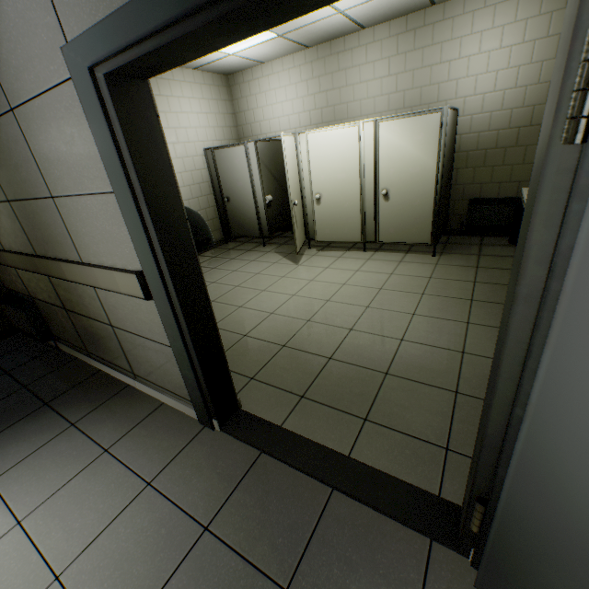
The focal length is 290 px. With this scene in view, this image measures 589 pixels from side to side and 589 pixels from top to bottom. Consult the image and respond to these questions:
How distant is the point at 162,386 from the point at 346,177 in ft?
12.9

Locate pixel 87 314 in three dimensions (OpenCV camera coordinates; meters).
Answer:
(-1.75, 0.17, 2.50)

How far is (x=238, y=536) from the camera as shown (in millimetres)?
1481

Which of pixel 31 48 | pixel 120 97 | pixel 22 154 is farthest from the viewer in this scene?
pixel 22 154

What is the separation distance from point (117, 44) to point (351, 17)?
15.2 feet

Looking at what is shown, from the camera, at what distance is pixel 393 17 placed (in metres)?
4.34

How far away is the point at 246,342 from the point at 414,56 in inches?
197

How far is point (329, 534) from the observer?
144cm

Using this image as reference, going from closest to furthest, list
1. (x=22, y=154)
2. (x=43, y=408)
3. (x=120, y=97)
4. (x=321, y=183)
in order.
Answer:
(x=120, y=97) < (x=22, y=154) < (x=43, y=408) < (x=321, y=183)

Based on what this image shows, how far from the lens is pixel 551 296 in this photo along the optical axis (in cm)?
69

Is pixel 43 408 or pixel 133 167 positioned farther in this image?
pixel 43 408

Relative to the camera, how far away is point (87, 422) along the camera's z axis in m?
2.30

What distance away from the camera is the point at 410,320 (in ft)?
9.90

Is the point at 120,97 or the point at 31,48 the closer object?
the point at 120,97

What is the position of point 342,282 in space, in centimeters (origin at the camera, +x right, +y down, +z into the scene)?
(66, -16, 405)

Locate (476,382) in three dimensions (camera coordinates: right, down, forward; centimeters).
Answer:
(135, 65, 218)

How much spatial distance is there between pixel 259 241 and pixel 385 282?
138 inches

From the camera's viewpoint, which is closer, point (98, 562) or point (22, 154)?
point (98, 562)

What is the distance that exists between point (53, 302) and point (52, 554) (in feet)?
6.99

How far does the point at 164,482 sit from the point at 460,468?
1.73m

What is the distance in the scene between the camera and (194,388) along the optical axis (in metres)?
1.95

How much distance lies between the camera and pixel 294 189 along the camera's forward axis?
4.68 meters

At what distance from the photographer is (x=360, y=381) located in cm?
234
